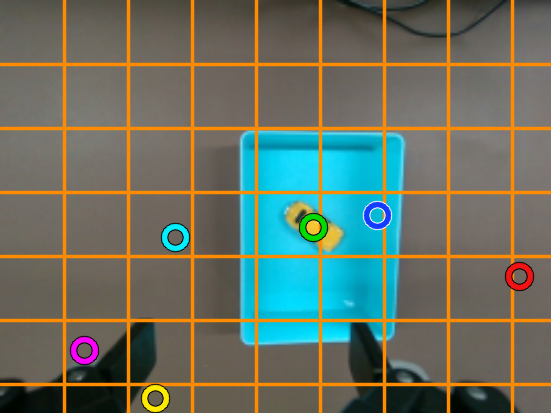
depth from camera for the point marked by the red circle 633 millimetres
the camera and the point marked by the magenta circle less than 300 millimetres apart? no
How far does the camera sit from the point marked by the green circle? 544 millimetres
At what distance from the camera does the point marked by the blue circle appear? 555 millimetres
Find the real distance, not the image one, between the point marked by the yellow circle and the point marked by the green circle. 427 millimetres
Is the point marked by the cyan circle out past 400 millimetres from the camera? yes
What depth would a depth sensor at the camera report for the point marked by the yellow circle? 601 millimetres
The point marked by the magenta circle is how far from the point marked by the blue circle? 562 millimetres
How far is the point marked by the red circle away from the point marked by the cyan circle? 649 millimetres
